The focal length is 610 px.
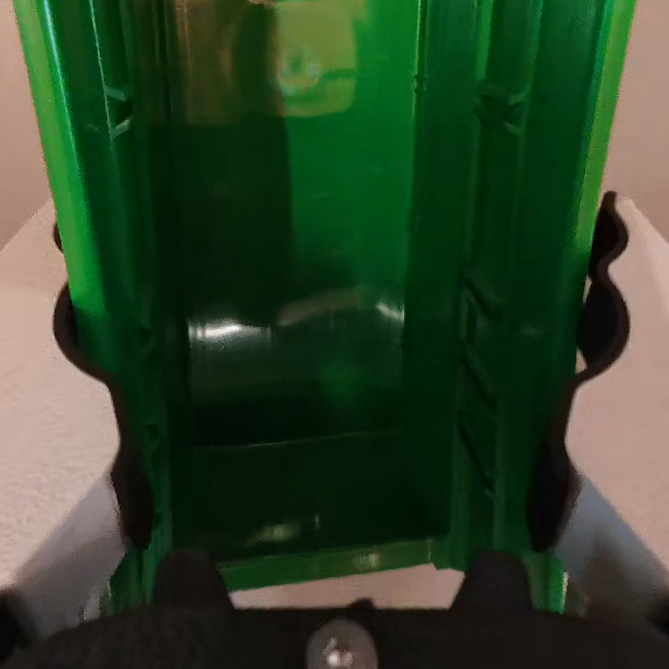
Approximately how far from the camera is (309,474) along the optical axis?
0.205 metres

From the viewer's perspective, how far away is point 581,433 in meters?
0.076

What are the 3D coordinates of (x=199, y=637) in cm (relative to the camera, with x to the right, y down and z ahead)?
(-1.1, 2.5, 5.6)

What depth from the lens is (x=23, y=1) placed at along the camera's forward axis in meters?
0.079

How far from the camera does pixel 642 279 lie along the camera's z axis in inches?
3.83

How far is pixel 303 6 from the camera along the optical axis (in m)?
0.156

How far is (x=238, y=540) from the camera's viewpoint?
190 millimetres

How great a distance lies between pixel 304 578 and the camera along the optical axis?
0.630 feet

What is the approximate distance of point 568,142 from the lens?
104mm

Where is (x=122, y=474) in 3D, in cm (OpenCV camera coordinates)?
(-2.4, 1.5, 7.4)

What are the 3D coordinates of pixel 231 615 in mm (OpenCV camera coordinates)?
(-9, 24, 58)

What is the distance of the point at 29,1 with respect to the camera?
0.079 meters
